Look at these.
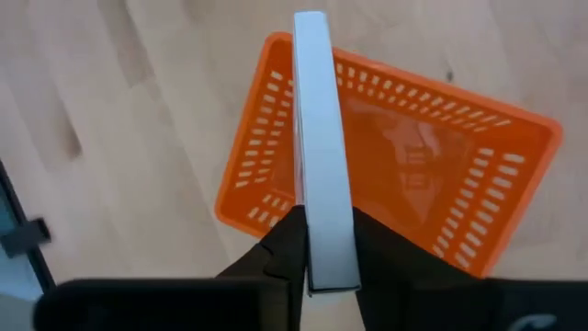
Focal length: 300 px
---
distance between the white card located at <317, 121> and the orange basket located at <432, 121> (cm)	11
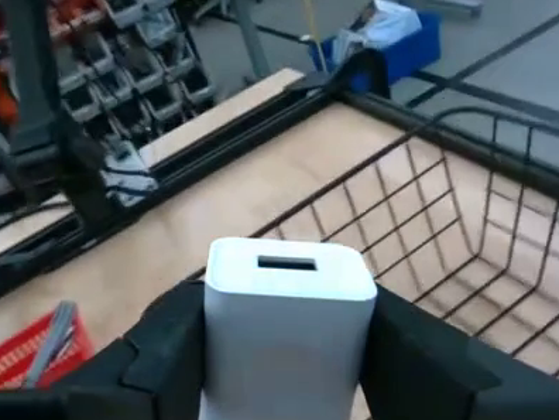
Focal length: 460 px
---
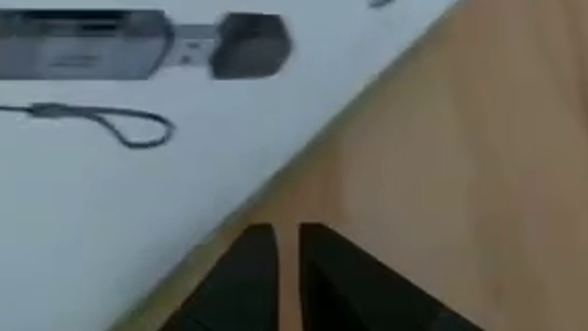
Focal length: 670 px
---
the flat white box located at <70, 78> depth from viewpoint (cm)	11
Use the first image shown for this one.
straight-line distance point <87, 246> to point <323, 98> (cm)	28
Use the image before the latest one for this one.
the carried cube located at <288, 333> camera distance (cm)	9
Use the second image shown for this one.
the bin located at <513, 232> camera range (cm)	38
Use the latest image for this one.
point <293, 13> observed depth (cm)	12
